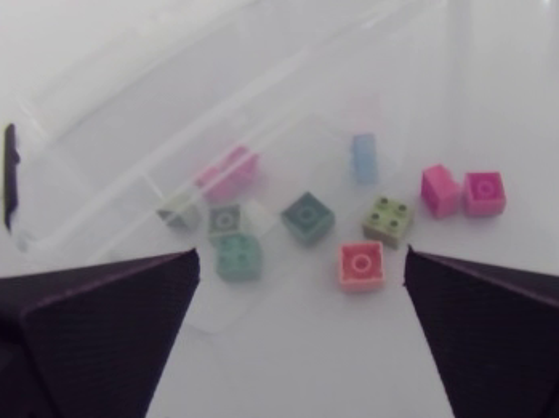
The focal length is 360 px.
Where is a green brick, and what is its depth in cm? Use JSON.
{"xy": [388, 218], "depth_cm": 27.6}
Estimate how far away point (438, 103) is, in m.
0.378
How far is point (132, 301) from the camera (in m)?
0.067
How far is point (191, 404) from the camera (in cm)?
22.0
